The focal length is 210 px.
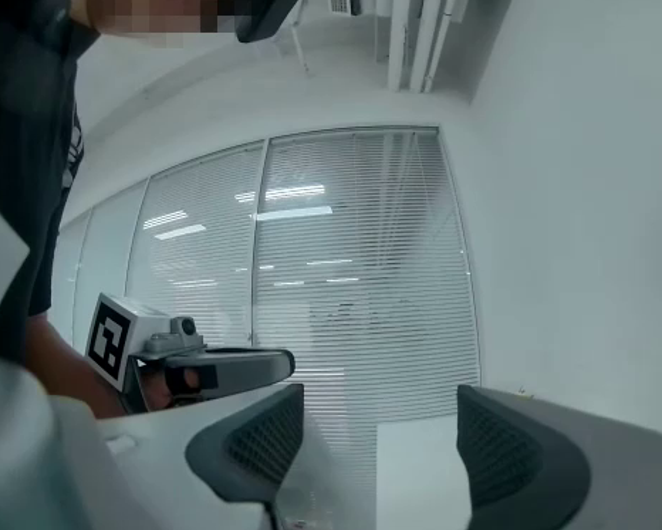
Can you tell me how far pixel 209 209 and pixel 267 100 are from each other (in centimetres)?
99.0

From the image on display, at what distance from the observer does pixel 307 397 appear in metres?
0.928

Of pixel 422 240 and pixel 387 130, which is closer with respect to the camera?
pixel 422 240

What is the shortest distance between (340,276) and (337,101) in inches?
50.35

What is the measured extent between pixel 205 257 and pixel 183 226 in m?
0.331

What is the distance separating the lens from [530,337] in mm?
732

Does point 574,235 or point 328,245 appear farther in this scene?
point 328,245

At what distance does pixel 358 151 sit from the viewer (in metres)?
1.242

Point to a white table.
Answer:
[421, 479]

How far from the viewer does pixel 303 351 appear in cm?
99.0

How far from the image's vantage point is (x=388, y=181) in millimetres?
1149

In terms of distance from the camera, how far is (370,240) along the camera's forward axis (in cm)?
107.3

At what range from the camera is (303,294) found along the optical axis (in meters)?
1.063

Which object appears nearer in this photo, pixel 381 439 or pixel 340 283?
pixel 381 439

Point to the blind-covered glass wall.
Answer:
(348, 273)

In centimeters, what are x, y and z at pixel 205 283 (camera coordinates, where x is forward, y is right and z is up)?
(119.1, -72.3, -9.7)

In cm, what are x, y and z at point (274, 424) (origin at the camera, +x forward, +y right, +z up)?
(6.8, -2.3, -5.7)

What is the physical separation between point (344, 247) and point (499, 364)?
98.8 centimetres

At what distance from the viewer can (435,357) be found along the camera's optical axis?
0.863m
